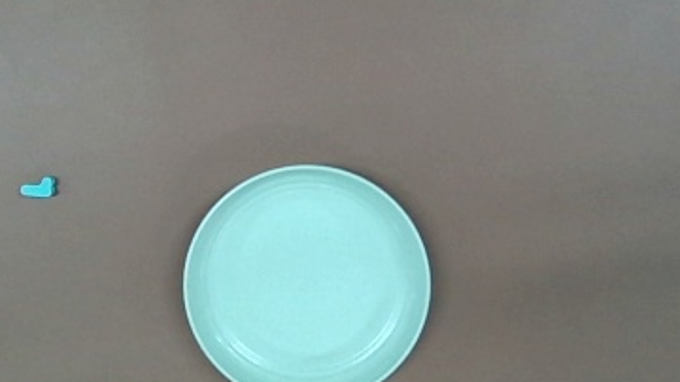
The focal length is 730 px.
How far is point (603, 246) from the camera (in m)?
0.611
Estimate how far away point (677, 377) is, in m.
0.622
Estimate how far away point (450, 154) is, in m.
0.602
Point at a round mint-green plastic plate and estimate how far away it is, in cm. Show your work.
Location: (306, 273)
Edges: (221, 199), (392, 371)
Size in pixels = √((392 - 221)² + (371 - 199)²) = 243 px
True size ≈ 19.8 cm
Depth = focal length · true size / size in pixels = 730 · 19.8 / 243 = 59.5 cm
